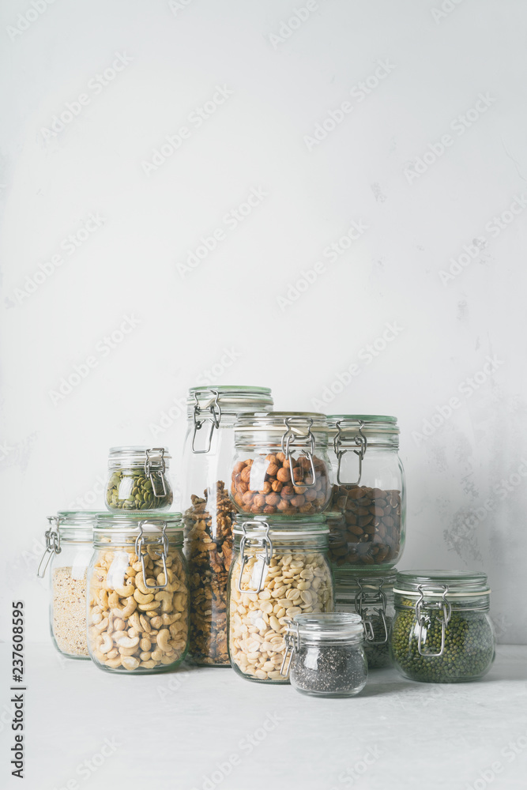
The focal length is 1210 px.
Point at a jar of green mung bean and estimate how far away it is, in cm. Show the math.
Position in the image: (442, 626)
Edges: (435, 570), (448, 682)
Span in pixels = sqrt((448 - 435)^2 + (682 - 570)^2) = 113 px
Actual span ≈ 11.5 cm
Distance from the camera = focal length * actual span / span in pixels = 1210 * 11.5 / 113 = 123.1 cm
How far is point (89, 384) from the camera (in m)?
1.520
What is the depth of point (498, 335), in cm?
146.6
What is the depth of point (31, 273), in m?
1.540
